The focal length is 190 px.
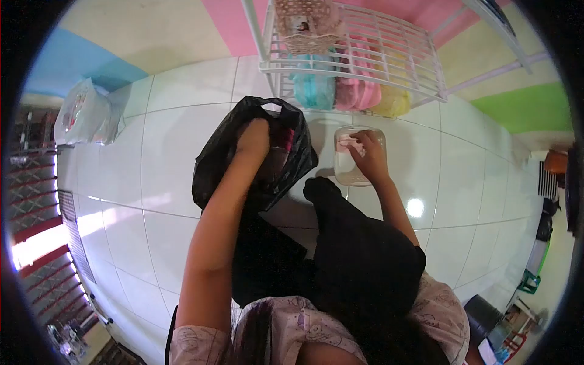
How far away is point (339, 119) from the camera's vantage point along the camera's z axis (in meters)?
0.561

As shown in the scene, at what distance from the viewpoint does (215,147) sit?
0.948 ft

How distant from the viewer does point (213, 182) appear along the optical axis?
12.43 inches

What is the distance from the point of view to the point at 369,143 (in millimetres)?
406

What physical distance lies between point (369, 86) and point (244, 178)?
14.35 inches

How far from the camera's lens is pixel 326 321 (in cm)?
15.2

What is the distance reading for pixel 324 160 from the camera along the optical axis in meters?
0.569

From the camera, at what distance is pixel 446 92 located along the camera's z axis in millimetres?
270

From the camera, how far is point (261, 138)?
0.361 metres

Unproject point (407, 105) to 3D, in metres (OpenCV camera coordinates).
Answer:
(0.317, -0.232, 0.411)

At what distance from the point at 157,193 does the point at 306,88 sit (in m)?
0.658

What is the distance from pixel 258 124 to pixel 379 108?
375mm

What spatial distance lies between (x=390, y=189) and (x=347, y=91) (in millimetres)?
288

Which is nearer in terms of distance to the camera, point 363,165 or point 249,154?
point 249,154

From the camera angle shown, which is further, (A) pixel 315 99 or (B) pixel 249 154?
(A) pixel 315 99

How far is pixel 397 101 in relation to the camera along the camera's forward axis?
0.401 m

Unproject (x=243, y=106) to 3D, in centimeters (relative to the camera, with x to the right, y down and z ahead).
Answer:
(-9.0, -14.8, 30.4)

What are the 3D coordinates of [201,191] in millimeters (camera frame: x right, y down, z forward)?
(-161, 5, 300)

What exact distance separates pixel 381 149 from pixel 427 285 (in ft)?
1.042

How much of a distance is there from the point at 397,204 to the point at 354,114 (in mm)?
330
